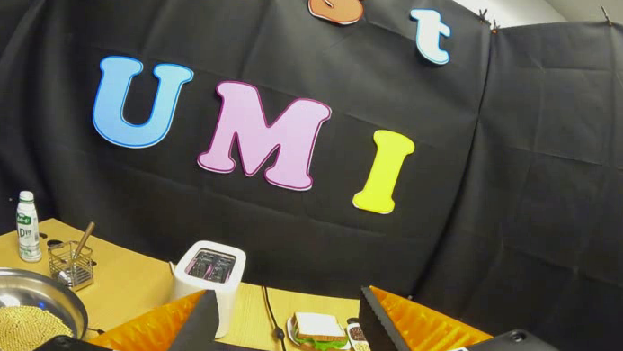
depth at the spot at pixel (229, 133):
83 cm
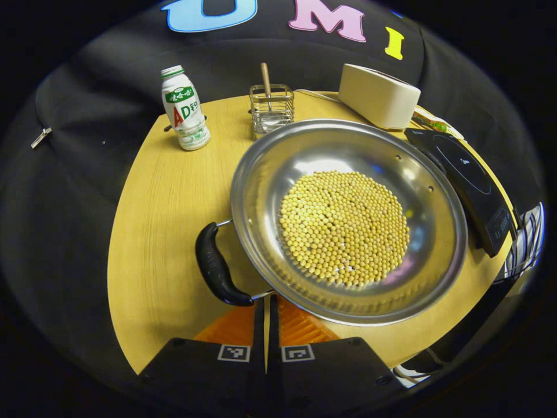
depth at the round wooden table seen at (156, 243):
20 cm
